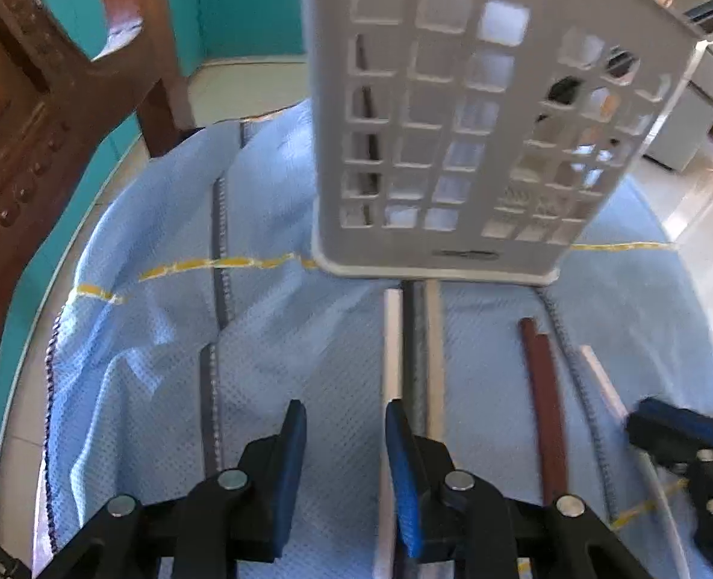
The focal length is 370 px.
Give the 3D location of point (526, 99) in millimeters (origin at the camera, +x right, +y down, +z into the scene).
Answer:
(53, -60, 97)

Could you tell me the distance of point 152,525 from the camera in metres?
0.062

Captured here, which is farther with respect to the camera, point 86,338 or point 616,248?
point 616,248

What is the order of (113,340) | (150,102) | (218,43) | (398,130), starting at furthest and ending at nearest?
(218,43), (150,102), (113,340), (398,130)

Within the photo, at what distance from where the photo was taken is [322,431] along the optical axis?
0.423ft

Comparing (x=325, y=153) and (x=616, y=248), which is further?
(x=616, y=248)

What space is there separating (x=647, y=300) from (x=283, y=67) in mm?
1428

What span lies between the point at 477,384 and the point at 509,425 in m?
0.023

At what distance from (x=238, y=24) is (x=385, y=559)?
1.542m

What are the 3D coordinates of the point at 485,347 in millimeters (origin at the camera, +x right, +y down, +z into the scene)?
(58, 25, 158)

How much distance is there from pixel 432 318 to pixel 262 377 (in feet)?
0.253

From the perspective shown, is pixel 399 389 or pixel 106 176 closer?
pixel 399 389

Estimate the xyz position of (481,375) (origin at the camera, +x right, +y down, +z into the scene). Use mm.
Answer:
(54, 36, 150)

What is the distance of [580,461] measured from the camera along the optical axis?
12.9 centimetres

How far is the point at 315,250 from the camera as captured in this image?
6.92 inches

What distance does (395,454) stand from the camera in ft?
0.310

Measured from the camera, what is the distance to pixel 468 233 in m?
0.154

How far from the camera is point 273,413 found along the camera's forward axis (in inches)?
5.10

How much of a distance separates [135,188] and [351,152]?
0.404 ft

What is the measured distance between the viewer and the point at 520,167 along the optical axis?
12.4 centimetres

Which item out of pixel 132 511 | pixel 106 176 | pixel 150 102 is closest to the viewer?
pixel 132 511

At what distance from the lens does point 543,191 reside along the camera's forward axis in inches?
5.07

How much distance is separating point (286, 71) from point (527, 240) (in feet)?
4.451
